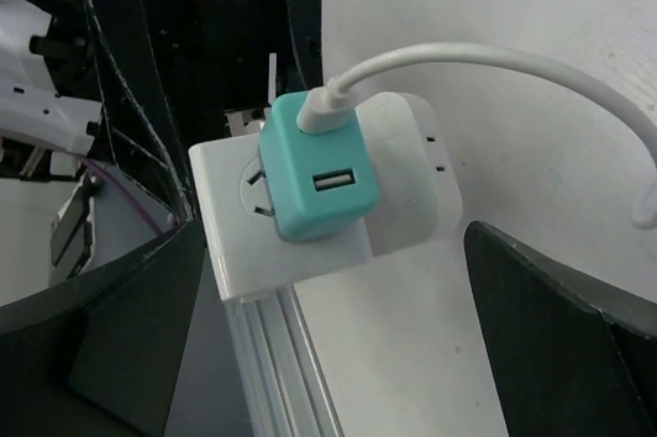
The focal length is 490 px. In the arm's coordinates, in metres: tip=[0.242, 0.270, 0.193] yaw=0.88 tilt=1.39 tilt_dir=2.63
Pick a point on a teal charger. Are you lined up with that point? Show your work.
Teal charger: at (321, 184)
Spot straight below the gripper: (333, 232)
Gap right in the image ≈ 0.010 m (measured parallel to the ground, though from here the point appears left of the landing spot)
Gap up in the image ≈ 0.008 m
Image right, in the arm's axes = (cos(yaw), sin(yaw)) = (cos(0.88), sin(0.88)) = (0.637, 0.771)
Image up, in the arm's axes = (-sin(yaw), cos(yaw)) = (-0.771, 0.637)
Move = gap right × image right + gap up × image up = 0.010 × (0.637, 0.771) + 0.008 × (-0.771, 0.637) = (0.000, 0.013) m
Target = tip + move = (0.242, 0.270) + (0.000, 0.013) = (0.242, 0.283) m
Length of the move = √(0.000² + 0.013²) = 0.013 m
Lined up (within 0.02 m)? 0.013 < 0.02, so yes
